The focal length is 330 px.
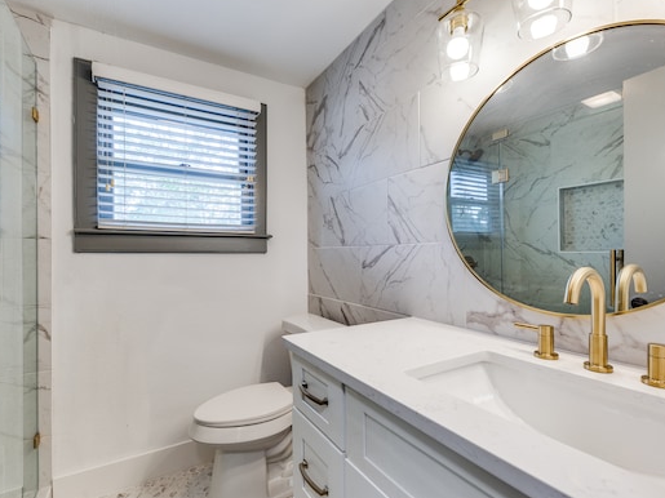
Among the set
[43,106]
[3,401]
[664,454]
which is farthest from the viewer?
[43,106]

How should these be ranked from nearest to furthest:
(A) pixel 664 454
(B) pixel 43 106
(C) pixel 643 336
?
(A) pixel 664 454, (C) pixel 643 336, (B) pixel 43 106

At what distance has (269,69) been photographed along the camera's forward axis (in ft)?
6.46

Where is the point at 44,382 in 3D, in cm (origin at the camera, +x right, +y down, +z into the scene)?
(-129, 60, 147)

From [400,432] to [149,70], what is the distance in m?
2.02

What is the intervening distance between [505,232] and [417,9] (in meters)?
0.99

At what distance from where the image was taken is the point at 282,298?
2.06m

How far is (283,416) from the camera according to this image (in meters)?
1.44

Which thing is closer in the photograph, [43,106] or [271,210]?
[43,106]

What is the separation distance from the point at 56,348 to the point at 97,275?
14.4 inches

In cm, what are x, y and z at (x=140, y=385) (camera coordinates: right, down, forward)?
(-97, 69, 165)

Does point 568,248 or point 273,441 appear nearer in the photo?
point 568,248

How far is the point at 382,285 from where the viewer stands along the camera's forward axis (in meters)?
1.53

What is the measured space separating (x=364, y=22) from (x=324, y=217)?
3.27ft

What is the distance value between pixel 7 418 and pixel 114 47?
1.72m

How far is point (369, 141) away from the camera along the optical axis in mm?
1615

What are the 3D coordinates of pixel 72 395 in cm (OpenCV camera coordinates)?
(-121, 69, 152)

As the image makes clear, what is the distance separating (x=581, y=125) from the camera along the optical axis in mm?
850

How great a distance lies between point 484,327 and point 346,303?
82 centimetres

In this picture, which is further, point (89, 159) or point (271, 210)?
point (271, 210)

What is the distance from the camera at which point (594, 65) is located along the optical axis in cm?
83

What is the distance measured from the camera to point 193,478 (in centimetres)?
166

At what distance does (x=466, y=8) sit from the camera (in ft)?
3.80
